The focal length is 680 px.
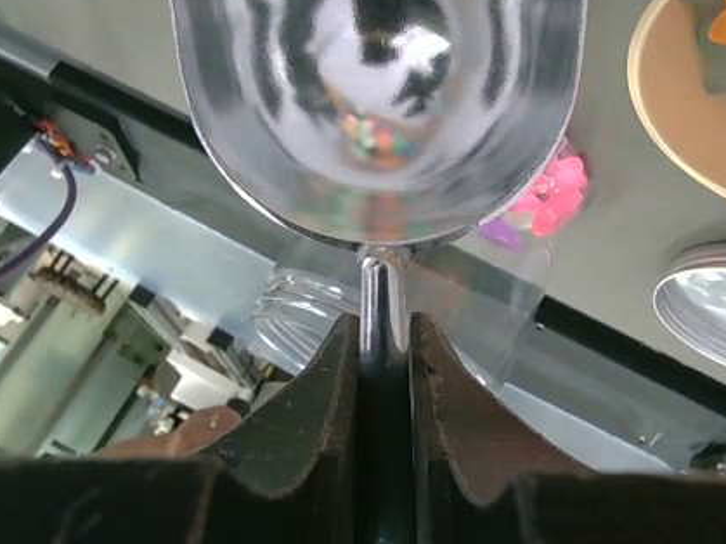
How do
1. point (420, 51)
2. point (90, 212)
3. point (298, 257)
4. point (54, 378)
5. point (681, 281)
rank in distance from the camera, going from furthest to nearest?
point (54, 378) → point (90, 212) → point (681, 281) → point (298, 257) → point (420, 51)

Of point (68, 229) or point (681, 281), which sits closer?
point (681, 281)

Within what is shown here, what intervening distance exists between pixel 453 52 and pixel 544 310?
304 mm

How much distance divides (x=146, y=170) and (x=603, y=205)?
33.6cm

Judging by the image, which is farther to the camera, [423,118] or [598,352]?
[598,352]

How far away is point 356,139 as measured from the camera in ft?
0.322

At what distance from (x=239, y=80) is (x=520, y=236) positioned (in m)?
0.181

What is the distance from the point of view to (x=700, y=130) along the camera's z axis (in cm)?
13.9

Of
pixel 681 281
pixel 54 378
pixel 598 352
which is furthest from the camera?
pixel 54 378

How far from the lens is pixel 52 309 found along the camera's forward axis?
13.266 feet

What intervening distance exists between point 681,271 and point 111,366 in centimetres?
428.9

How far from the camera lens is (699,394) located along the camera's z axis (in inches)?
14.51

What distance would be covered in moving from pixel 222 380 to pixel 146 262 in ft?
1.282

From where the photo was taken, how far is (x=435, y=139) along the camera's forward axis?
0.097 metres

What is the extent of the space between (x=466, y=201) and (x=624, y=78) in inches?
4.44

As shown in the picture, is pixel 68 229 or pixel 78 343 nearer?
pixel 68 229

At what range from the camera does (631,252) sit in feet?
0.872

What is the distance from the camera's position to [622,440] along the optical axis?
1.553 ft

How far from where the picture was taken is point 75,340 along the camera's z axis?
409.4cm

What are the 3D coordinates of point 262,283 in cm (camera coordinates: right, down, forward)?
(-8.6, 0.9, 60.1)

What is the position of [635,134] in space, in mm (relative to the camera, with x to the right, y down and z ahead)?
(85, -43, 205)

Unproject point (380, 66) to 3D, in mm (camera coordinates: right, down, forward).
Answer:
(3, -29, 94)

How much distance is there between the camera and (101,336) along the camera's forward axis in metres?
4.170
